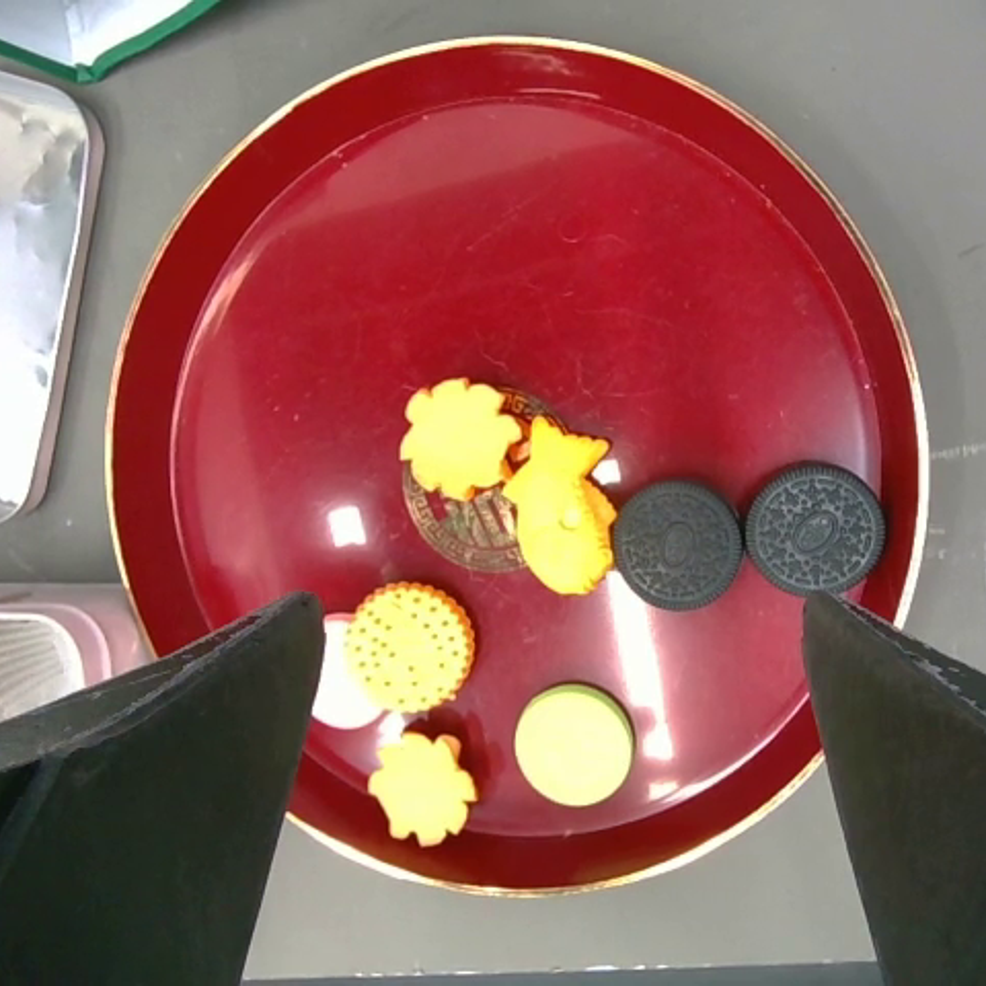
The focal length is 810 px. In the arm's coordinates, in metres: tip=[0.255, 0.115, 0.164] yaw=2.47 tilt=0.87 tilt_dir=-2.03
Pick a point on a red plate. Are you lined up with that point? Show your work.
Red plate: at (541, 247)
Going straight down, the gripper lands at: (656, 548)
Error right in the image ≈ -0.044 m
Error up in the image ≈ 0.108 m
Image right, in the arm's axes = (cos(yaw), sin(yaw)) = (cos(2.47), sin(2.47)) = (-0.783, 0.622)
Image up, in the arm's axes = (-sin(yaw), cos(yaw)) = (-0.622, -0.783)
Move = error right · image right + error up · image up = -0.044 · (-0.783, 0.622) + 0.108 · (-0.622, -0.783) = (-0.033, -0.112) m
New position = tip + move = (0.255, 0.115) + (-0.033, -0.112) = (0.222, 0.003) m
Length of the move = √((-0.033)² + (-0.112)²) = 0.117 m
Lined up (within 0.02 m)? 0.117 ≥ 0.02, so no
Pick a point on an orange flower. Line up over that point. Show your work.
Orange flower: at (422, 789)
Going straight down, the gripper lands at: (656, 548)
Error right in the image ≈ -0.088 m
Error up in the image ≈ -0.095 m
Image right, in the arm's axes = (cos(yaw), sin(yaw)) = (cos(2.47), sin(2.47)) = (-0.783, 0.622)
Image up, in the arm's axes = (-sin(yaw), cos(yaw)) = (-0.622, -0.783)
Move = error right · image right + error up · image up = -0.088 · (-0.783, 0.622) + (-0.095) · (-0.622, -0.783) = (0.128, 0.020) m
New position = tip + move = (0.255, 0.115) + (0.128, 0.020) = (0.383, 0.135) m
Length of the move = √(0.128² + 0.020²) = 0.130 m
Already lined up (within 0.02 m)? 0.130 ≥ 0.02, so no
